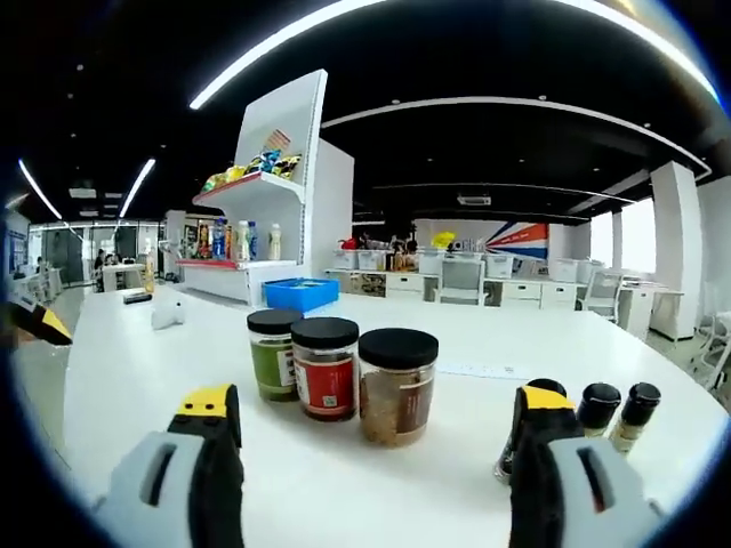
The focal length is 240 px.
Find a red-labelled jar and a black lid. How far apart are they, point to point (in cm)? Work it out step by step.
Red-labelled jar: pixel (323, 341), depth ≈ 24.8 cm
Black lid: pixel (392, 348), depth ≈ 22.9 cm
Gap across the image ≈ 7.2 cm
Depth gap = 24.8 − 22.9 = 1.9 cm
Straight-line distance = √(gap across the image² + depth gap²) = √(7.2² + 1.9²) = 7.4 cm
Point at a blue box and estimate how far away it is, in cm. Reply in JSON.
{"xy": [298, 293], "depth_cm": 80.0}
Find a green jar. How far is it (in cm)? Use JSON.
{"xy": [270, 336], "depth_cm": 27.8}
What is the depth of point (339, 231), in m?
3.391
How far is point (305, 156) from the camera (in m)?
1.097
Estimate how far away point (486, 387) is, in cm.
33.6
